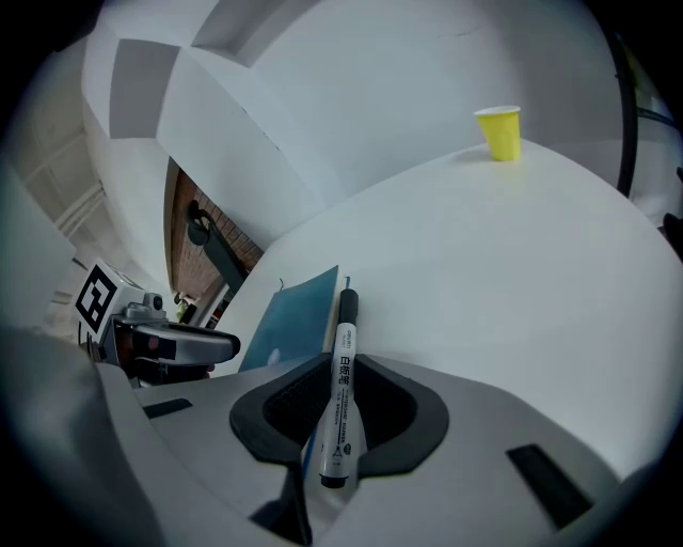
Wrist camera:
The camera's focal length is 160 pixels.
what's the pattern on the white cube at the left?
It has a black and white square fiducial-style marker on it.
distance camera the marker @ (345,325)
~5.0 inches
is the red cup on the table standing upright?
It's upright, but yellow, not red.
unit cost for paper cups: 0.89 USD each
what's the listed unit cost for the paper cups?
The paper cups are listed at 0.89 USD each.
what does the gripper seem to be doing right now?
Holding or picking up a marker pen
